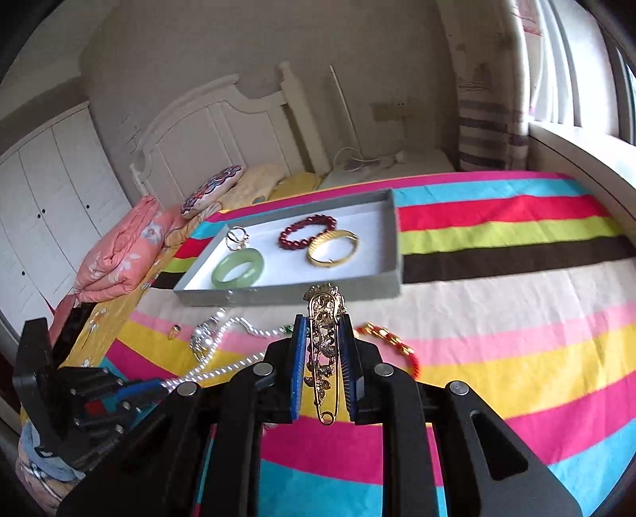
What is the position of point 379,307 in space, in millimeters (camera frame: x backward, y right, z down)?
(-211, 53, 39)

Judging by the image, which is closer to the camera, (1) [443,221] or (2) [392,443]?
(2) [392,443]

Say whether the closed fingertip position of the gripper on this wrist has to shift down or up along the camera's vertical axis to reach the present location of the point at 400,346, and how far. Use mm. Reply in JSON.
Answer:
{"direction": "down", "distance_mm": 26}

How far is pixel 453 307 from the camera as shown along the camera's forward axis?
0.182 m

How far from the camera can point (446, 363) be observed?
0.149 metres

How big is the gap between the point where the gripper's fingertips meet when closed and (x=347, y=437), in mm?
81

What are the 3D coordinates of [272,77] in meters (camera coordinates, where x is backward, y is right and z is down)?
(-0.883, -0.218, -0.858)

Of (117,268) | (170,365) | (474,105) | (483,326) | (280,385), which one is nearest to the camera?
(280,385)

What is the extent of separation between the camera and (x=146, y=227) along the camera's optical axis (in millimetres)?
1019

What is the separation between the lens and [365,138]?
38.68 inches

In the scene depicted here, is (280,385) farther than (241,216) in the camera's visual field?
No

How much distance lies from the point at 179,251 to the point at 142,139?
1.444 metres

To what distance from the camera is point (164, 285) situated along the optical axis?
15.49 inches

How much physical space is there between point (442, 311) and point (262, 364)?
162 millimetres

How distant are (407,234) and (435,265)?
65mm

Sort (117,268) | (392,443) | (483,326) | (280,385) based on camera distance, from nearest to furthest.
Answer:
1. (392,443)
2. (280,385)
3. (483,326)
4. (117,268)

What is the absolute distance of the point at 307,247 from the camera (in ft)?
1.050

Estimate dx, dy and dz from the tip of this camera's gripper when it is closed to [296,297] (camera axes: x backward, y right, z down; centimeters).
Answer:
(-10.7, -2.4, -0.3)

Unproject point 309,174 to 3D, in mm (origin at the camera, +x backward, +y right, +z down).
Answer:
(-1078, -46, -408)

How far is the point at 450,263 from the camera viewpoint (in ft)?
0.725

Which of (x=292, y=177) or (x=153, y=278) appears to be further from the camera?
(x=292, y=177)

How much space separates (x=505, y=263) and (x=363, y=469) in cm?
21.7

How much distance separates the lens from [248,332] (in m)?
0.238

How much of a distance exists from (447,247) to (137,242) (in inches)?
48.55

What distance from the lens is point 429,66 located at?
680 millimetres

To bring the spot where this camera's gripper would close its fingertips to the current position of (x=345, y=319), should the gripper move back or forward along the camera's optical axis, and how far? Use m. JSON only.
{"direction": "back", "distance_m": 0.019}

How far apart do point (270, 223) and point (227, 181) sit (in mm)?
757
